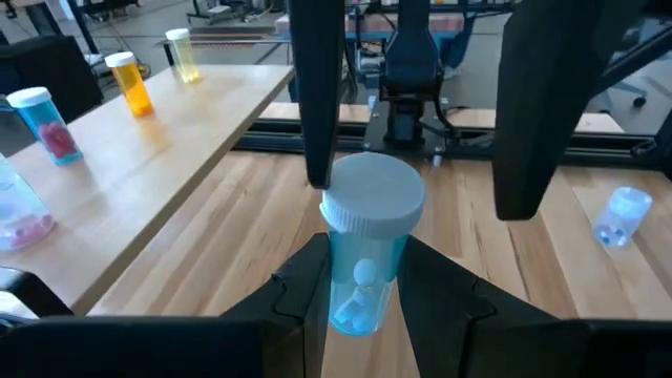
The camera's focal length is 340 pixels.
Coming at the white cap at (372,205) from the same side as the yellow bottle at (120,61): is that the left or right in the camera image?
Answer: left
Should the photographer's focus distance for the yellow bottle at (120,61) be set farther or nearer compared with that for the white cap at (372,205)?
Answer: farther
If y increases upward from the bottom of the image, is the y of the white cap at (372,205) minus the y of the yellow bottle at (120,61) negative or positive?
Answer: negative
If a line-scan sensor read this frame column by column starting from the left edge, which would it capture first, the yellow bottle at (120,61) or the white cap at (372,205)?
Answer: the yellow bottle
